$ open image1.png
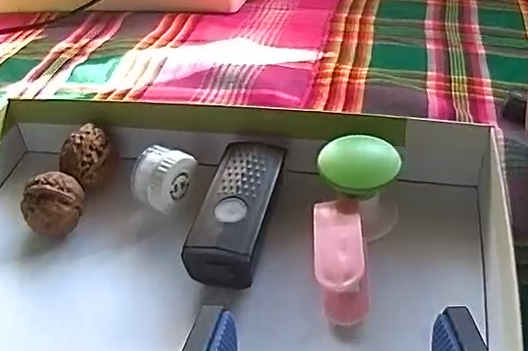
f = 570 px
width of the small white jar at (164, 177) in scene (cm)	2.5
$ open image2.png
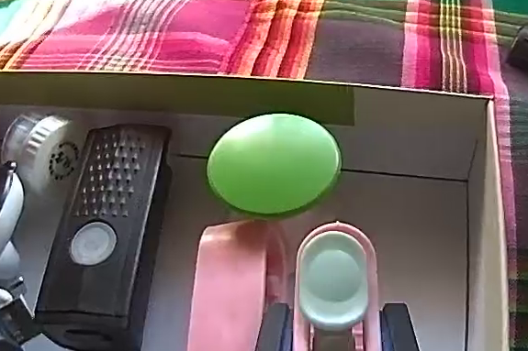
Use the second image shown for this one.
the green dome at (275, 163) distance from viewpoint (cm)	13.6
